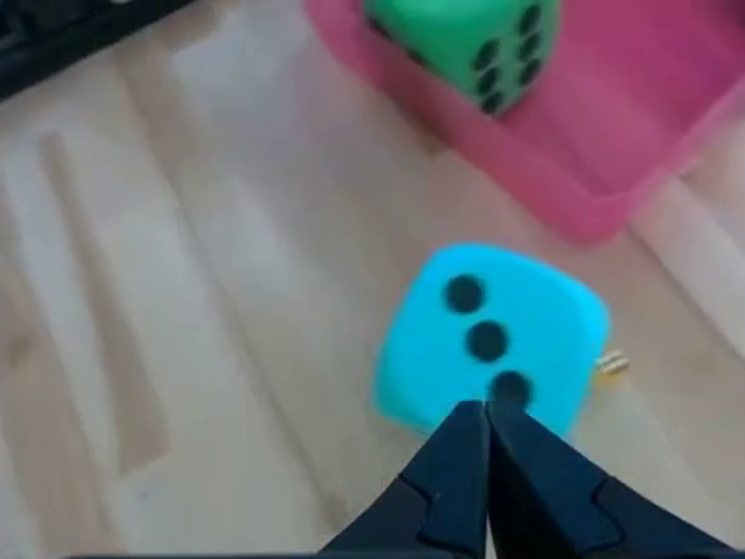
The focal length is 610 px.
**Question:** Suppose a robot must pull the pink tray located at x=656, y=64, not push it, so it ends up further off-centre in the image. Which side of the pink tray located at x=656, y=64 should the gripper hold, left or right?
**Answer:** Right.

**Question:** Would a gripper nudging the pink tray located at x=656, y=64 straight to the image's closest side edge push it left or right?
**Answer:** Right.

